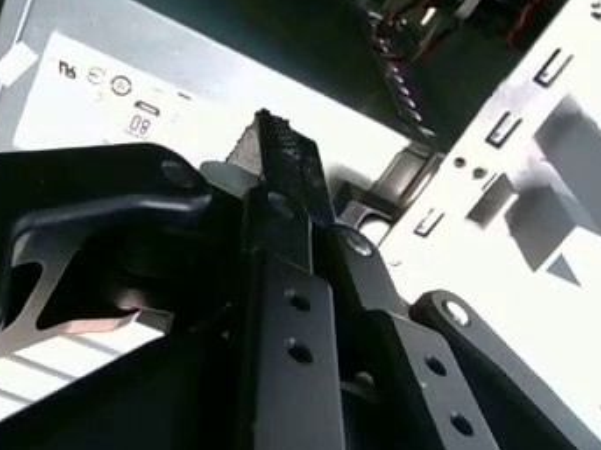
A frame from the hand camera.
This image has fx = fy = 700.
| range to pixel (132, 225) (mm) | 106 |
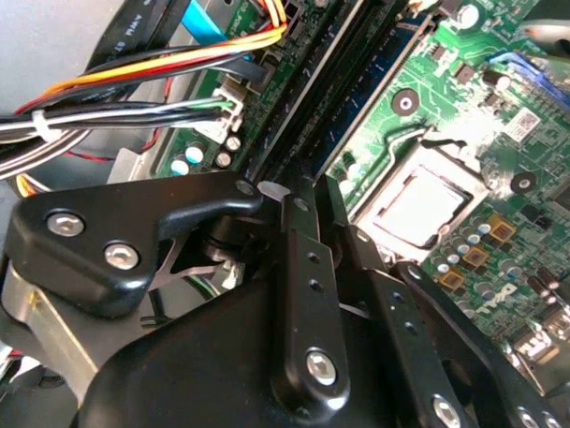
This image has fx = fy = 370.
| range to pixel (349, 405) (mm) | 70 |
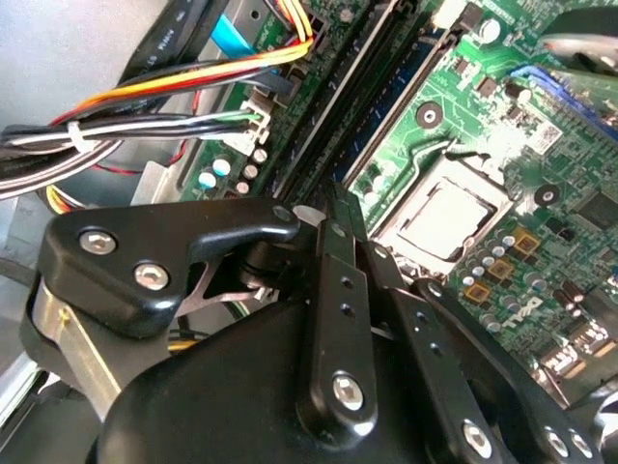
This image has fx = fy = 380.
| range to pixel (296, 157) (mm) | 160 |
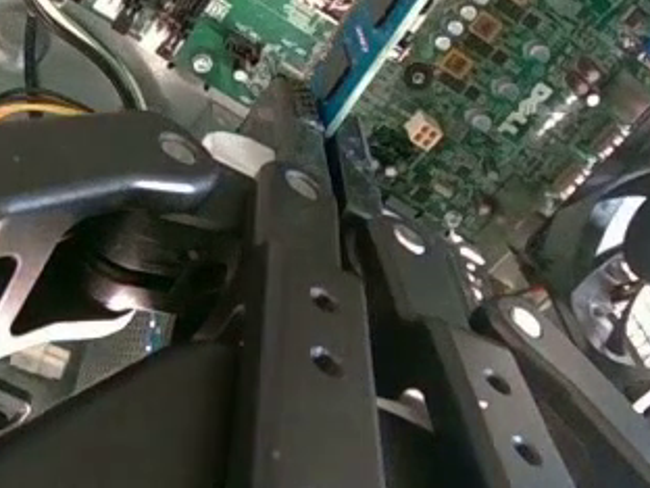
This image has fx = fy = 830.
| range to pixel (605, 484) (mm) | 108 |
